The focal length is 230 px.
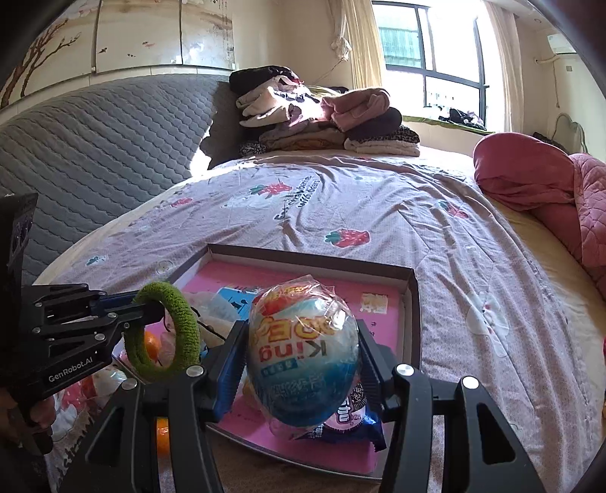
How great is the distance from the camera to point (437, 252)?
0.32 meters

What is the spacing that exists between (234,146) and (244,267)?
110.6 centimetres

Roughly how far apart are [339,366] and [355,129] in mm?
1140

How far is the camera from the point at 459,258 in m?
0.30

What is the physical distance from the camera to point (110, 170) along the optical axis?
1.854ft

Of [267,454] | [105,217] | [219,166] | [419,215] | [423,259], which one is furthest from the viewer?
[219,166]

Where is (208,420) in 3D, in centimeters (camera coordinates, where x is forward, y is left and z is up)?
(6.1, 3.1, -5.2)

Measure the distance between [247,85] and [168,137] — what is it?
2.130 feet

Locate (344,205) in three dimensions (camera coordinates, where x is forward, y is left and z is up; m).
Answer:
(0.472, -0.091, 0.126)

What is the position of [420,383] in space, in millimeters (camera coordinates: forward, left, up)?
(65, -41, -41)

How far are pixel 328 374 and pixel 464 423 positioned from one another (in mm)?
55

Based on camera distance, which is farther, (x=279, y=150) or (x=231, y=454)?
(x=279, y=150)

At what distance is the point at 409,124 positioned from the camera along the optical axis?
6.694 ft

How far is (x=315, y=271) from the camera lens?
0.984ft

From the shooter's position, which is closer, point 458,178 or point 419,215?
point 419,215

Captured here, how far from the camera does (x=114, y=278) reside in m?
0.33

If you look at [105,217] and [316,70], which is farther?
[316,70]

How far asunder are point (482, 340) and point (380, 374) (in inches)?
7.61

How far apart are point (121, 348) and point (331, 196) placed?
1.609ft

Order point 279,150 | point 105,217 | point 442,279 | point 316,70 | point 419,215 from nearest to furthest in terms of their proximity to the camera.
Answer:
point 442,279 < point 419,215 < point 105,217 < point 279,150 < point 316,70

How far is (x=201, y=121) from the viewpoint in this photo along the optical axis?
3.054ft

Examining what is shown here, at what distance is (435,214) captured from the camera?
0.41 m

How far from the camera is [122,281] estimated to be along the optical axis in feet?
1.00
